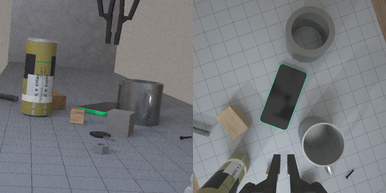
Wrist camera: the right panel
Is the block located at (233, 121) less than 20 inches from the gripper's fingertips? yes
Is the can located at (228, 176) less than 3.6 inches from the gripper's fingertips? no
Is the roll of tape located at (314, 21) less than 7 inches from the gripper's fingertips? no
